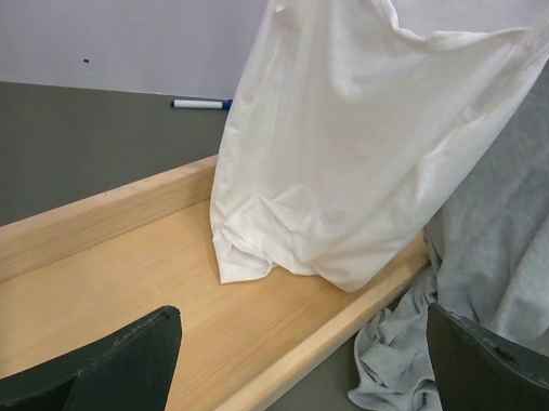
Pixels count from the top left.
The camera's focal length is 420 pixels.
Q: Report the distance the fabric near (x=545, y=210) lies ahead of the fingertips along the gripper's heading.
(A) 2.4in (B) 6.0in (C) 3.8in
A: (B)
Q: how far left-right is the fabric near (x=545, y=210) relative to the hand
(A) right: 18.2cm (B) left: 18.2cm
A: (A)
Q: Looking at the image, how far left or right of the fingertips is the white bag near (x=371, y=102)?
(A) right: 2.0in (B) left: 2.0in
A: (A)
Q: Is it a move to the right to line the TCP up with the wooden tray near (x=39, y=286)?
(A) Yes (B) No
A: (B)
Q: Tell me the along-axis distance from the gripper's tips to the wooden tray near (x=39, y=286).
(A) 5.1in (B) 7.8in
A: (A)
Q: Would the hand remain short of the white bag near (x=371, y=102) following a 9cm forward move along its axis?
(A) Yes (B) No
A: (A)
